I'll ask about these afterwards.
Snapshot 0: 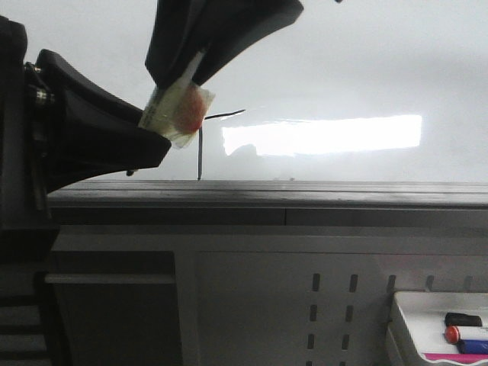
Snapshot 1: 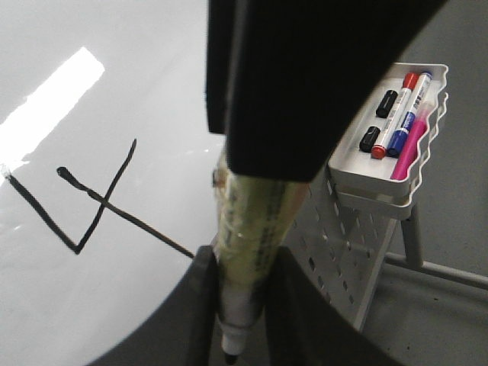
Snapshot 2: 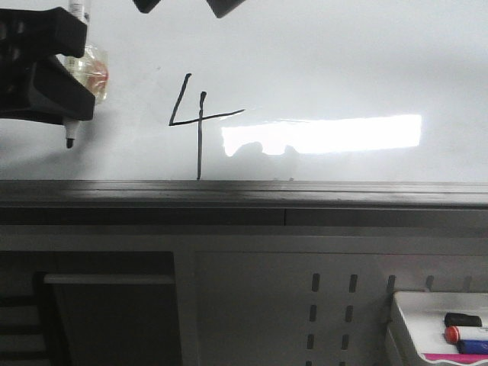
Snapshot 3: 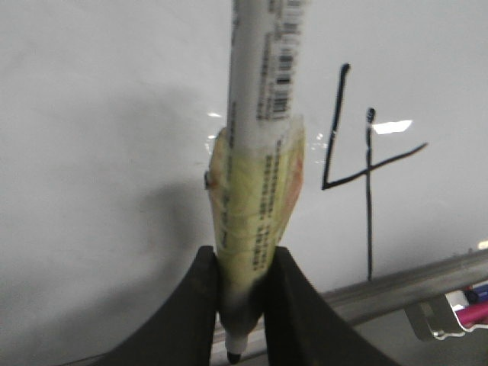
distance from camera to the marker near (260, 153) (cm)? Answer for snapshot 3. Roughly 8.6 centimetres from the viewpoint.
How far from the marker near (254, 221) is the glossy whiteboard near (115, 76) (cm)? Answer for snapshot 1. 17.6 centimetres
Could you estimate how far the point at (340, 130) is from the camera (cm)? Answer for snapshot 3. 18.1 centimetres.
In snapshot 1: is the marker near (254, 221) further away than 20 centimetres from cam No.
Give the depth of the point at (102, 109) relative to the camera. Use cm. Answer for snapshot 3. Around 13.7 centimetres.
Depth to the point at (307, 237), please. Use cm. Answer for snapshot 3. 18.6 centimetres.
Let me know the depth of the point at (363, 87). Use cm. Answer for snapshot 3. 18.1 centimetres or so.
